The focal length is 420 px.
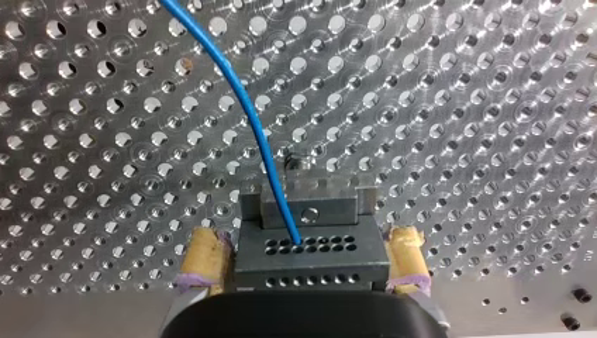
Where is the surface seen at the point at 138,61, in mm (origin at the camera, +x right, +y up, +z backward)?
(-87, 64, -229)

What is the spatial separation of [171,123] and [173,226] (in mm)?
72

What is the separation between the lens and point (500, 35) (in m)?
0.229

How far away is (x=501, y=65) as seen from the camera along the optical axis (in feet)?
0.778

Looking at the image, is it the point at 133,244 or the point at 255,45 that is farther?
the point at 133,244

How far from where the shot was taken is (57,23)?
0.714ft

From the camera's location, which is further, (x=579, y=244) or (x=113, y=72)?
(x=579, y=244)

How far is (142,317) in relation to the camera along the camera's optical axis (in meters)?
0.313

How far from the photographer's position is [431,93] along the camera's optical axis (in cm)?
24.4

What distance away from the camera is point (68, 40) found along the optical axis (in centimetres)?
22.2

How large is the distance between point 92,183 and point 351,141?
0.161 m

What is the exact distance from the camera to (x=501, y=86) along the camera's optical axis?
0.798ft

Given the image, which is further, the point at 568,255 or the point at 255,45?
the point at 568,255

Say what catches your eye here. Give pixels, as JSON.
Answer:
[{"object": "dark grey connector", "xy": [310, 257]}, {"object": "small metal block", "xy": [310, 207]}]

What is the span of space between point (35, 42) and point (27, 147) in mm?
62

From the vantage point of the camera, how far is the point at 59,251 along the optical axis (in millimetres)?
285

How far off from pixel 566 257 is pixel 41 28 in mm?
360

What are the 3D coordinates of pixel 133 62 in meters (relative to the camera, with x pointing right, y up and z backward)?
(-0.090, 0.064, -0.230)
